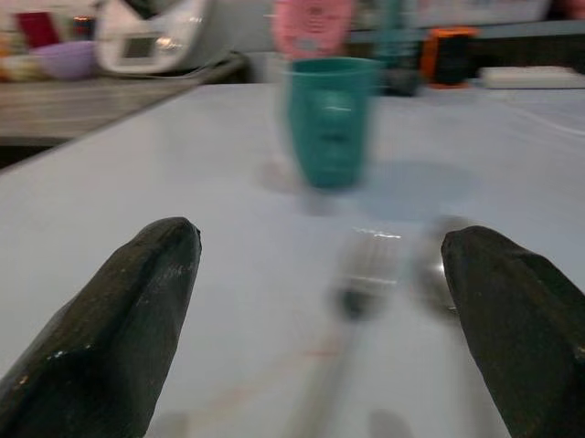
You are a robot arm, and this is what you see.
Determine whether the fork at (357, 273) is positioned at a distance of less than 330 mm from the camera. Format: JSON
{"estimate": true}
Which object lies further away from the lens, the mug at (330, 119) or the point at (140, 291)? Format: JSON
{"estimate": "mug at (330, 119)"}
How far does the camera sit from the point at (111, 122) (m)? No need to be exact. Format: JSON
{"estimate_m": 0.55}
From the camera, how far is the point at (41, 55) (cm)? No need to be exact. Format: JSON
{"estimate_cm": 89}
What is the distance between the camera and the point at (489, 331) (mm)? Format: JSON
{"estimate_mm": 79}
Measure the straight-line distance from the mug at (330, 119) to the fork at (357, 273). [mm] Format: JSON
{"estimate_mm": 103}
